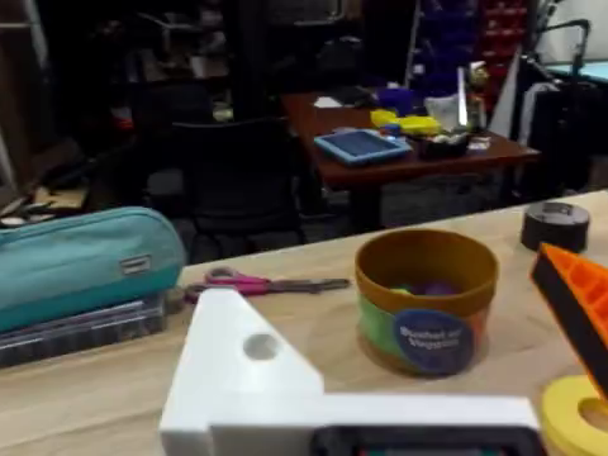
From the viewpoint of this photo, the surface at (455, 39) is 3.75 meters away.
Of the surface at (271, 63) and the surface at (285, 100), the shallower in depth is the surface at (285, 100).
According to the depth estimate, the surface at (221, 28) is 3.62 meters from the camera.
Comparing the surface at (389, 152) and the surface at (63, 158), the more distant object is the surface at (63, 158).
